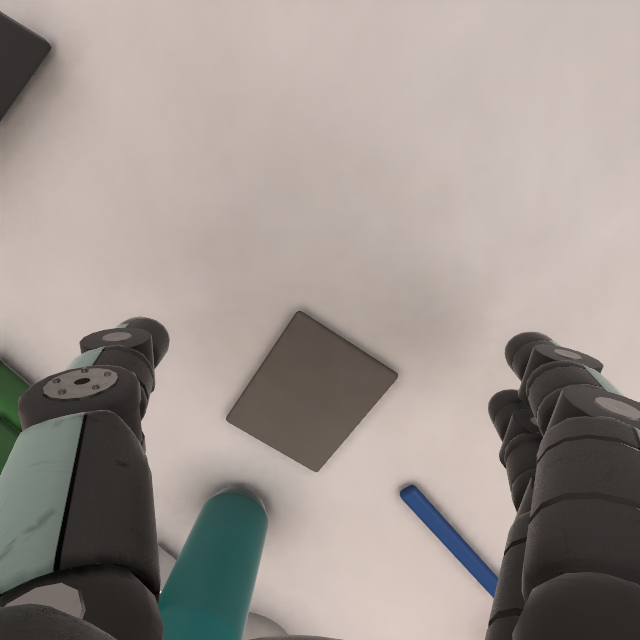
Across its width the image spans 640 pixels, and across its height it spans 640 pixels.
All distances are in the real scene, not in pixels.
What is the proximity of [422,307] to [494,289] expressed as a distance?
43mm

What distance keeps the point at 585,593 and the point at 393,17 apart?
213 mm

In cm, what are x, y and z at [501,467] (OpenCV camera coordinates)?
(13.2, 10.8, 22.7)

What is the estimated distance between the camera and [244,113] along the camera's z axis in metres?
0.17

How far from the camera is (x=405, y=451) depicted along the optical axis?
228 millimetres

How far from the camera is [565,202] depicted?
0.563 feet

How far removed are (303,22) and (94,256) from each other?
17.7cm

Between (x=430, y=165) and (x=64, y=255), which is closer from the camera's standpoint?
(x=430, y=165)

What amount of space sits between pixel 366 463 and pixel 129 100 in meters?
0.27

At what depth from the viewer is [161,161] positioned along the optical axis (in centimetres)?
17.7

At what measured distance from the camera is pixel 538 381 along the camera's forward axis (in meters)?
0.11

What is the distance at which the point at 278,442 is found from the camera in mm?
225

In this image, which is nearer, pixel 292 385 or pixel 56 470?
pixel 56 470

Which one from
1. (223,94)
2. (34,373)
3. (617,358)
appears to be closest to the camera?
(223,94)

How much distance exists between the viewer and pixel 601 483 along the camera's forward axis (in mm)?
54

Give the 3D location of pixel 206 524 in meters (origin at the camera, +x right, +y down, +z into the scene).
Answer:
(-0.077, 0.139, 0.211)

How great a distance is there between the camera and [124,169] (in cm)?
18.0

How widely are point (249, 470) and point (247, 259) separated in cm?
16.2

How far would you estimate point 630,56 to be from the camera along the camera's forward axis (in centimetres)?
15.1

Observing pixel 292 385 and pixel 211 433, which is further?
pixel 211 433

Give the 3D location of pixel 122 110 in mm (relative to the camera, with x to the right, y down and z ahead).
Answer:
(-108, -115, 170)

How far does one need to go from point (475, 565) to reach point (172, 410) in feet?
0.87

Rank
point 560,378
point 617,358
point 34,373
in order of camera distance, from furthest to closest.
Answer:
point 34,373
point 617,358
point 560,378
